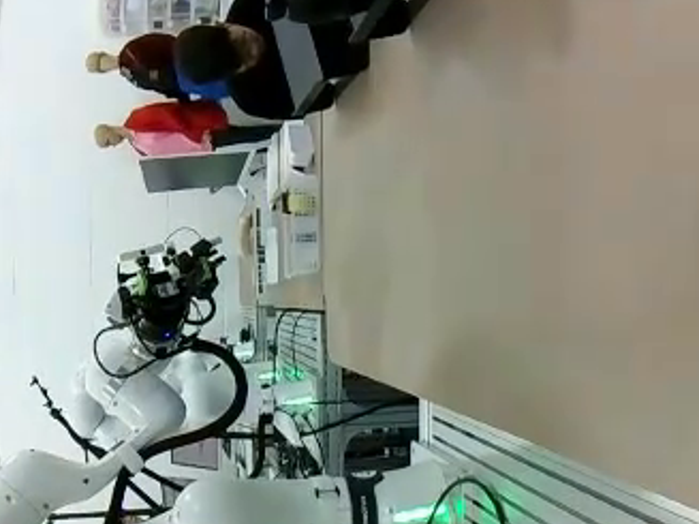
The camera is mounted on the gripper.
<question>How far is the spot at pixel (338, 394) from where the picture was taken?</question>
<answer>7.1 feet</answer>
<question>The spot at pixel (546, 167) is how far from the camera?</question>
<answer>1.7 feet</answer>
<question>In this picture, how far from the camera is the spot at pixel (584, 182)?</question>
<answer>1.5 feet</answer>
<question>hey which is further back, the spot at pixel (291, 187) or the spot at pixel (37, 296)</question>
<answer>the spot at pixel (37, 296)</answer>
